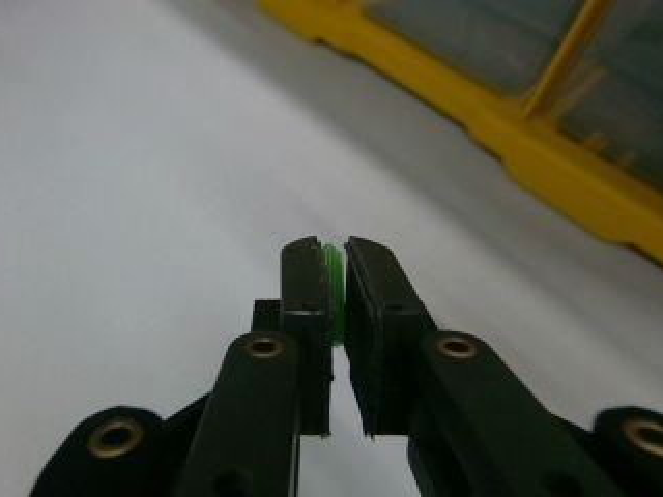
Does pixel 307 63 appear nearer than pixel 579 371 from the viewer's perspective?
No

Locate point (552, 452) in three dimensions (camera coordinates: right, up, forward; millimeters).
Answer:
(24, -22, 51)

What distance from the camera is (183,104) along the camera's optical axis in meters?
0.234

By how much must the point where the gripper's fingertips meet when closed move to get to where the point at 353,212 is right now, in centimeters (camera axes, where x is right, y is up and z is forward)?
(1.0, 2.3, 9.0)

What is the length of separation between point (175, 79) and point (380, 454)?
0.706ft

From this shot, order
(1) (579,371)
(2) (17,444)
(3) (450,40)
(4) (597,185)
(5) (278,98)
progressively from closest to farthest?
(2) (17,444)
(1) (579,371)
(4) (597,185)
(3) (450,40)
(5) (278,98)

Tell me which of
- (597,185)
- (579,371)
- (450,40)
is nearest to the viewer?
(579,371)

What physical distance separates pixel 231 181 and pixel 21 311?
10.1cm

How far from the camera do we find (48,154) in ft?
0.679

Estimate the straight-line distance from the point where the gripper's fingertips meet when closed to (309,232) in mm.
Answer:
83

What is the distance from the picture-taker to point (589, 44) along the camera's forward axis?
178 mm

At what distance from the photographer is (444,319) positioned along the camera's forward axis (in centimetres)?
17.7

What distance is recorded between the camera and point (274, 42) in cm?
27.0

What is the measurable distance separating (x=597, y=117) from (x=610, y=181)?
0.087 ft

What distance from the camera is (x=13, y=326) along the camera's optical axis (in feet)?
0.522

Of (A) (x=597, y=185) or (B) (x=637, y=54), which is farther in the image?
(A) (x=597, y=185)

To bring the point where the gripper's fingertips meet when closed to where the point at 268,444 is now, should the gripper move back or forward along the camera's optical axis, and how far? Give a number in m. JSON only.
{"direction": "back", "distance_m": 0.063}

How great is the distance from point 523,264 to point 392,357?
0.138 metres

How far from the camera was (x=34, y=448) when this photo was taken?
0.138m

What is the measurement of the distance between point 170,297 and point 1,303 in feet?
0.216

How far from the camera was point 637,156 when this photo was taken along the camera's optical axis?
190mm

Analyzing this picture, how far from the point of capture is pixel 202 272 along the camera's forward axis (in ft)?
0.587

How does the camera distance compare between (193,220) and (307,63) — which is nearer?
(193,220)

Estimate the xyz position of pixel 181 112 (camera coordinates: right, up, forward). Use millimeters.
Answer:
(-79, 71, 230)

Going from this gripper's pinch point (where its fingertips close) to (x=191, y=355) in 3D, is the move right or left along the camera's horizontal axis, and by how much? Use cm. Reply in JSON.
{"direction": "left", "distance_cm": 5.0}

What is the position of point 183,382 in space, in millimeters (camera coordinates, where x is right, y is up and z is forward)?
(-52, -47, 154)

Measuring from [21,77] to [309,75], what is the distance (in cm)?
16.2
